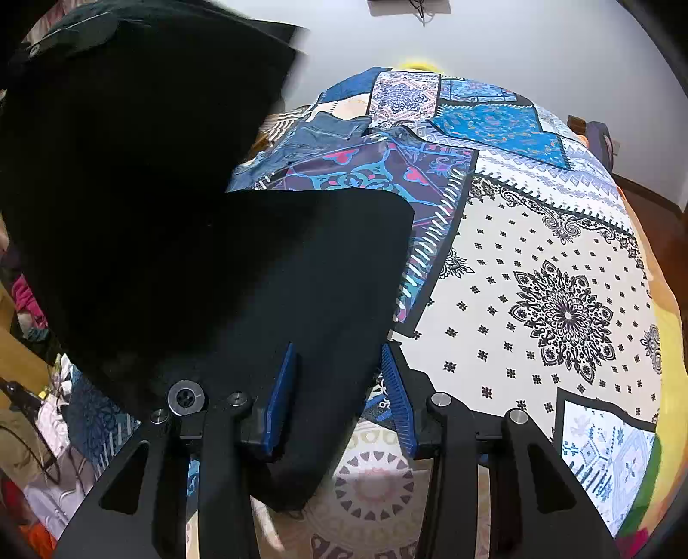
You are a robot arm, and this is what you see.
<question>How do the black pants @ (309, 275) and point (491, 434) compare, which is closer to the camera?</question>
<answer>Point (491, 434) is nearer the lens.</answer>
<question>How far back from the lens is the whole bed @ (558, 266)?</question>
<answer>It's 16.5 cm away.</answer>
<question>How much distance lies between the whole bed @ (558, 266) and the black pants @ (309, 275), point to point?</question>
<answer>That's roughly 20.3 cm.</answer>
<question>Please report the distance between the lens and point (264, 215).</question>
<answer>The depth is 19.4 cm.</answer>
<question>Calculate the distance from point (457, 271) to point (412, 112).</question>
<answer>They're about 48.1 cm apart.</answer>
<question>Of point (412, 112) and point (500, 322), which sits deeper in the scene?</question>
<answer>Point (412, 112) is deeper.</answer>
